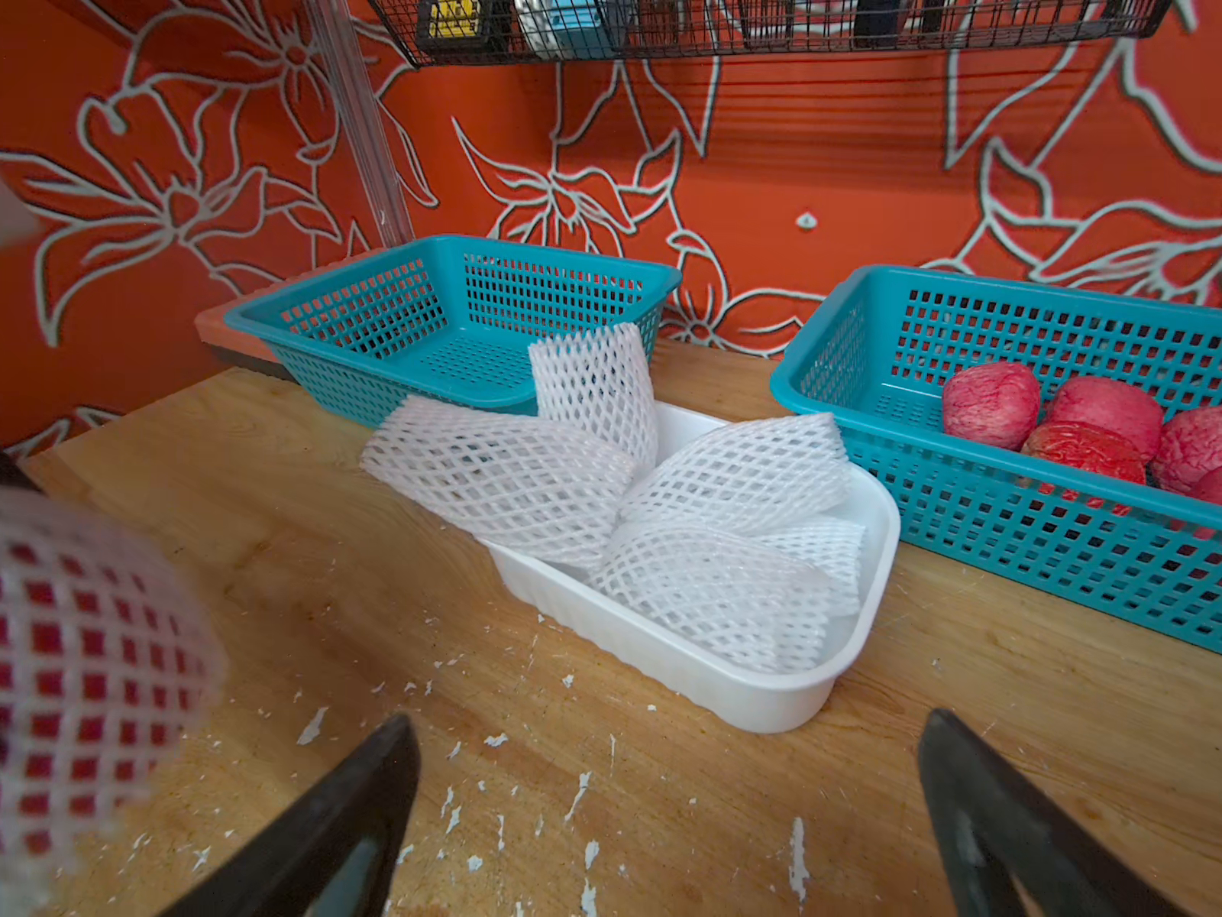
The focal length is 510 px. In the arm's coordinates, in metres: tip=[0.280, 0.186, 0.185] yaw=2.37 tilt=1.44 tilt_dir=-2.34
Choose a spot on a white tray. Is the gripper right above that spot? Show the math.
White tray: pixel (654, 658)
Spot straight below the gripper: below the picture
Gap right in the picture ≈ -0.014 m
Gap up in the picture ≈ 0.111 m
Picture right, in the arm's axes = (cos(yaw), sin(yaw)) = (cos(2.37), sin(2.37)) = (-0.717, 0.697)
Picture up, in the arm's axes = (-sin(yaw), cos(yaw)) = (-0.697, -0.717)
Move = gap right × picture right + gap up × picture up = -0.014 × (-0.717, 0.697) + 0.111 × (-0.697, -0.717) = (-0.067, -0.089) m
New position = tip + move = (0.280, 0.186) + (-0.067, -0.089) = (0.213, 0.097) m
Length of the move = √((-0.067)² + (-0.089)²) = 0.111 m
Lined up (within 0.02 m)? 0.111 ≥ 0.02, so no
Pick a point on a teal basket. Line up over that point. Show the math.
Teal basket: pixel (1144, 588)
Spot straight below the gripper: below the picture
Gap right in the picture ≈ 0.257 m
Gap up in the picture ≈ 0.145 m
Picture right, in the arm's axes = (cos(yaw), sin(yaw)) = (cos(2.37), sin(2.37)) = (-0.717, 0.697)
Picture up, in the arm's axes = (-sin(yaw), cos(yaw)) = (-0.697, -0.717)
Move = gap right × picture right + gap up × picture up = 0.257 × (-0.717, 0.697) + 0.145 × (-0.697, -0.717) = (-0.285, 0.075) m
New position = tip + move = (0.280, 0.186) + (-0.285, 0.075) = (-0.005, 0.261) m
Length of the move = √((-0.285)² + 0.075²) = 0.295 m
Lined up already (within 0.02 m)? 0.295 ≥ 0.02, so no
